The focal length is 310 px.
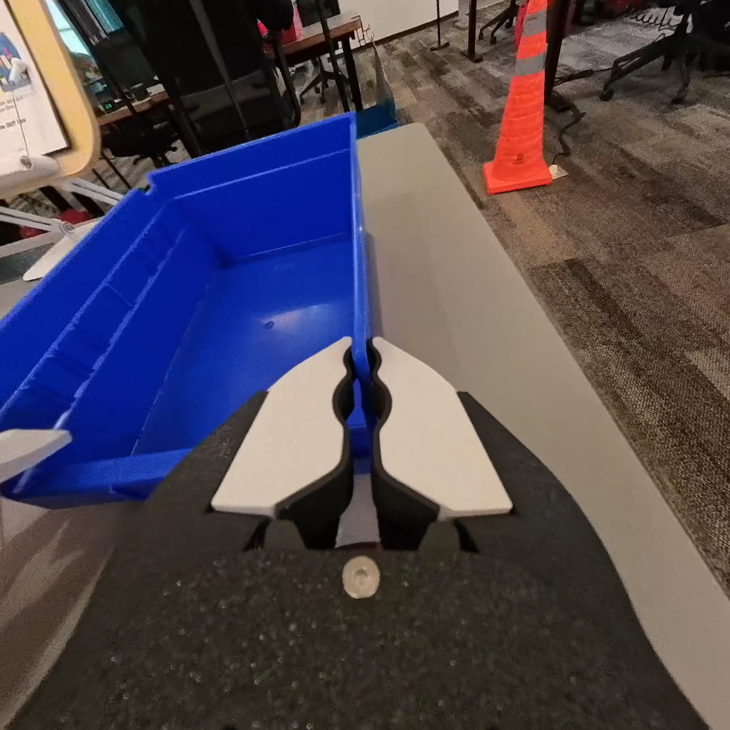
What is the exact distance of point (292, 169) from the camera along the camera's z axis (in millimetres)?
297

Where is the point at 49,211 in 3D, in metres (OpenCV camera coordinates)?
(-2.672, -1.298, 2.598)

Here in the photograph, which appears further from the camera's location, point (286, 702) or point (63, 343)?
point (63, 343)

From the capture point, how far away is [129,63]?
2346 millimetres

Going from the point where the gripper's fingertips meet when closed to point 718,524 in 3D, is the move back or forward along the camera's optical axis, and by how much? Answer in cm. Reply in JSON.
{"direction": "forward", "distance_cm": 50.0}

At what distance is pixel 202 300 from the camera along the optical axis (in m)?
0.327

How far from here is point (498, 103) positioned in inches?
89.95

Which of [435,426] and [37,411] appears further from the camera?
[37,411]

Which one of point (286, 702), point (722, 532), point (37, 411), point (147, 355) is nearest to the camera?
point (286, 702)

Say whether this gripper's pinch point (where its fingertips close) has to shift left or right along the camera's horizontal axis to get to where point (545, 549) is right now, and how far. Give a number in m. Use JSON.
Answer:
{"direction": "right", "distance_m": 0.034}

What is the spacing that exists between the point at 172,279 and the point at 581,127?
96.30 inches

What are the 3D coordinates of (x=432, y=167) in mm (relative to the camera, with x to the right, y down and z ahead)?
(88, -257, 398)

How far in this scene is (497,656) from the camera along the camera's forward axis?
0.041 m

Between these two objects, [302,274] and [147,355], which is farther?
[302,274]

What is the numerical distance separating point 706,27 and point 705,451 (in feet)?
8.567

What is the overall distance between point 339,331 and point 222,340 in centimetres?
11.2

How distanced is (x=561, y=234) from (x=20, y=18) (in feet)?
5.046

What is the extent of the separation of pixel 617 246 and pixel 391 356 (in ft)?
4.900

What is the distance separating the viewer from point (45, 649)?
161mm

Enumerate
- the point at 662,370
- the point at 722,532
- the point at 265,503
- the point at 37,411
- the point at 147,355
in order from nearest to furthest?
the point at 265,503 < the point at 37,411 < the point at 147,355 < the point at 722,532 < the point at 662,370

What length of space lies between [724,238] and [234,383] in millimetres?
1662

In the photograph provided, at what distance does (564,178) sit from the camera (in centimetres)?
152.1

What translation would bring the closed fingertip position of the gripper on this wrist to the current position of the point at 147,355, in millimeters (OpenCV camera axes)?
(-180, 2, 111)

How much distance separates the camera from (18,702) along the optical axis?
0.150m

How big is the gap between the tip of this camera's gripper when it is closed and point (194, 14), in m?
1.726

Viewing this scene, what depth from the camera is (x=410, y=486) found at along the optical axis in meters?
0.067

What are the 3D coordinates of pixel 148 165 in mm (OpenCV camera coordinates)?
(-2550, -2357, 3613)
